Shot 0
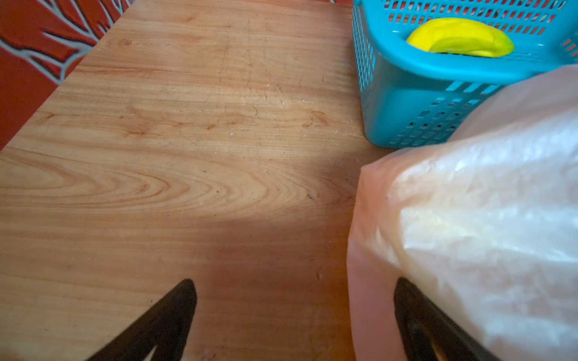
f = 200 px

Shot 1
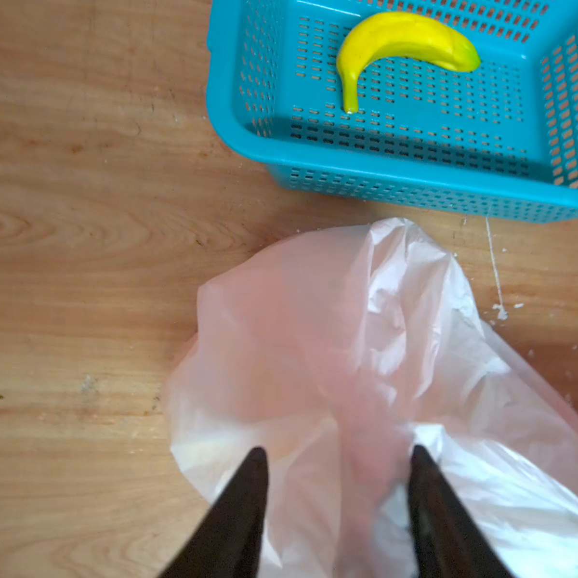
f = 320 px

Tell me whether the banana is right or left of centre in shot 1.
Right
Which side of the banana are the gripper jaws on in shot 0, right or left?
Left
